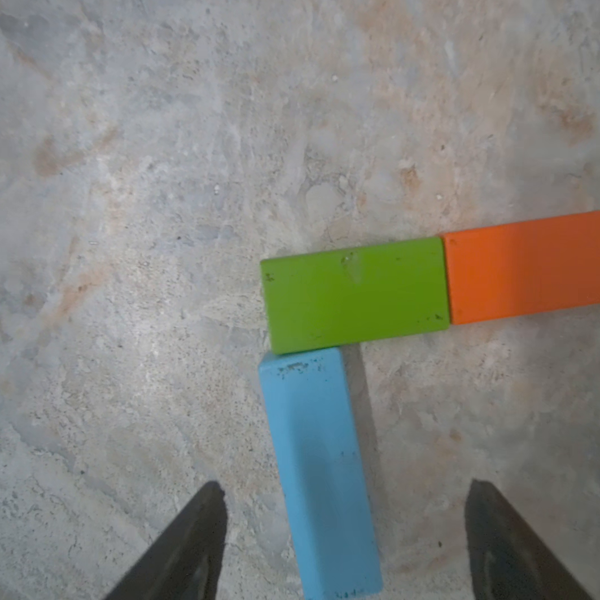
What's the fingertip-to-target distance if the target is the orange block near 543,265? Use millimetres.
around 94 millimetres
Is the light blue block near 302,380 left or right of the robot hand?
left
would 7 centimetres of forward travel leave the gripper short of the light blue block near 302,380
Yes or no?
no
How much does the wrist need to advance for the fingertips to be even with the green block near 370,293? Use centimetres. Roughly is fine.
around 5 centimetres
